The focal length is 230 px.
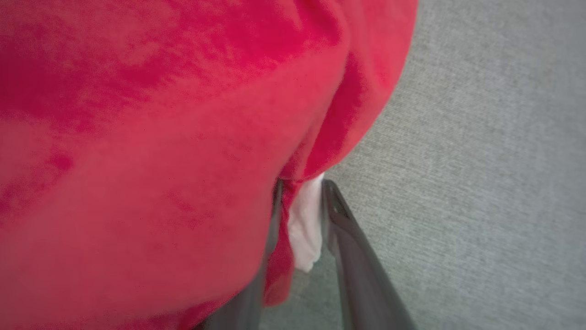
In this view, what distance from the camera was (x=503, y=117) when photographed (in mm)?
101

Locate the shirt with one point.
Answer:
(160, 137)

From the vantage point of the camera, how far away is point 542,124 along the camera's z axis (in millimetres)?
103
